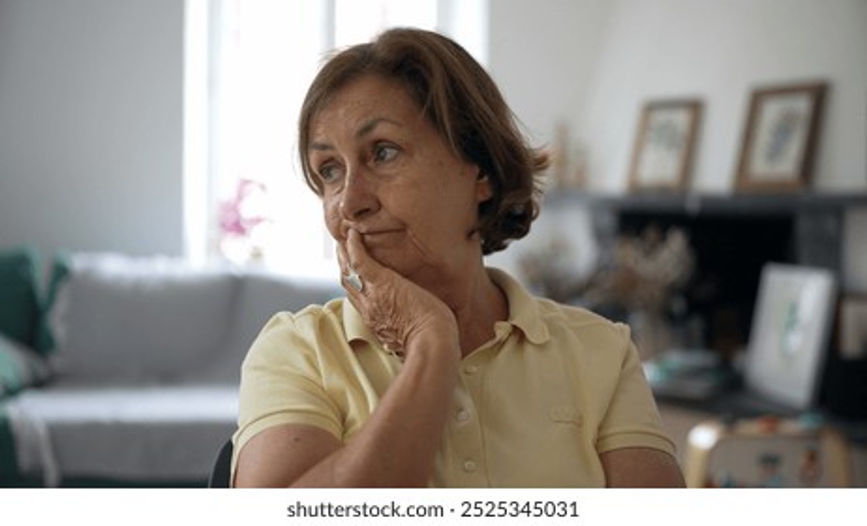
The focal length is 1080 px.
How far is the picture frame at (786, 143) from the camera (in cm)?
199.5
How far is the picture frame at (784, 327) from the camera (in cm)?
235.2
